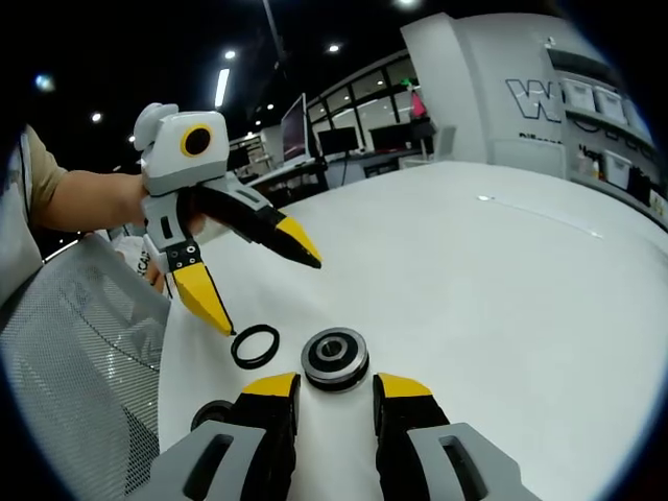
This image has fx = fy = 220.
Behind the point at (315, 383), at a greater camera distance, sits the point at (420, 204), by 27.3 cm.
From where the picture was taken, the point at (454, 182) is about 51.8 cm away.
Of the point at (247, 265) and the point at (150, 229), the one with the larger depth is the point at (247, 265).
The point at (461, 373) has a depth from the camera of 11.0 cm.
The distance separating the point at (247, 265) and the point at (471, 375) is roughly 31.5 cm.
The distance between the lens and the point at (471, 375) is 10.6 cm.
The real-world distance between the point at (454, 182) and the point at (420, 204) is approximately 23.2 cm.
